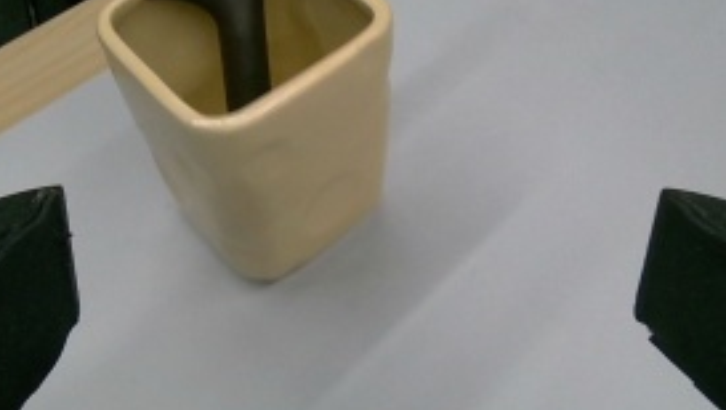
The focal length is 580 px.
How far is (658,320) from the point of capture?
9.2cm

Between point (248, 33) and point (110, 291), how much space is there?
0.13m

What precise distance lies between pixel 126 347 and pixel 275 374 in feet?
0.22

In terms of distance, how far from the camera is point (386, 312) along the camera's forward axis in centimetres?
25.1

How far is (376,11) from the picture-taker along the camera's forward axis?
0.19 m

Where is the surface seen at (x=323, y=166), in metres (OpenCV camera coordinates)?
(-0.015, -0.014, 0.211)

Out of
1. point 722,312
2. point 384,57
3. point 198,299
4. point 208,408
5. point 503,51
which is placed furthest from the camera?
point 503,51

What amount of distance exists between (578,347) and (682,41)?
0.20 meters

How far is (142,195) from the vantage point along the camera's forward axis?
0.28 m

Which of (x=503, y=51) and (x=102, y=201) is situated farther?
(x=503, y=51)

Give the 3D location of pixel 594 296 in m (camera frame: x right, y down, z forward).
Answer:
(0.099, 0.039, 0.256)

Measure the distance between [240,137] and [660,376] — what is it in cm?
19.0

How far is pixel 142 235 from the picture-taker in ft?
0.89

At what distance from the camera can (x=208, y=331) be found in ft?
0.80

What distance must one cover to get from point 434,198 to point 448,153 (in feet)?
0.09

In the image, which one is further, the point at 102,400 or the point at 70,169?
the point at 70,169

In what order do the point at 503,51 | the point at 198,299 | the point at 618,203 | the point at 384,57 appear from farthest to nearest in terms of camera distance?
the point at 503,51 > the point at 618,203 > the point at 198,299 > the point at 384,57

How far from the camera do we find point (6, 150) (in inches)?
11.90

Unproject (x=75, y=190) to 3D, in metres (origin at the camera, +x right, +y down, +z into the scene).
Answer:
(-0.149, -0.008, 0.287)

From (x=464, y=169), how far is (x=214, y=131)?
15.6 cm

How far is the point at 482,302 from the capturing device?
254 mm

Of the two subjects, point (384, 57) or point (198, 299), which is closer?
point (384, 57)

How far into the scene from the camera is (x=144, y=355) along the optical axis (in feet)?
0.78
